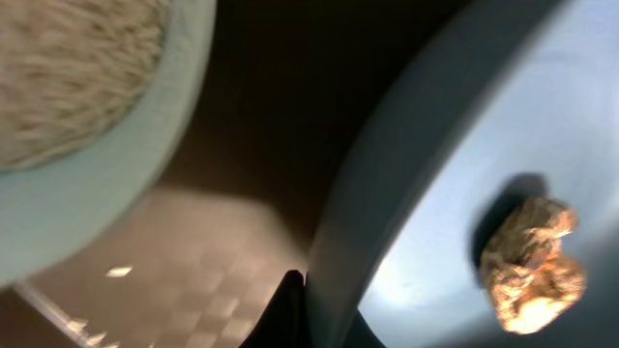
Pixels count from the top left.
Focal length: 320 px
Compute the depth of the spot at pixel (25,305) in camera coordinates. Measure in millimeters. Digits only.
117
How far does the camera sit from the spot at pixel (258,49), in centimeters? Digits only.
9.3
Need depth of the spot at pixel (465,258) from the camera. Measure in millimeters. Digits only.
131
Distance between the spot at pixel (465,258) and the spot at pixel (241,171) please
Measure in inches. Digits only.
3.9
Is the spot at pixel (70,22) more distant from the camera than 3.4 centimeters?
yes
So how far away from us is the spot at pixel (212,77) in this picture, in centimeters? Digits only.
9.4
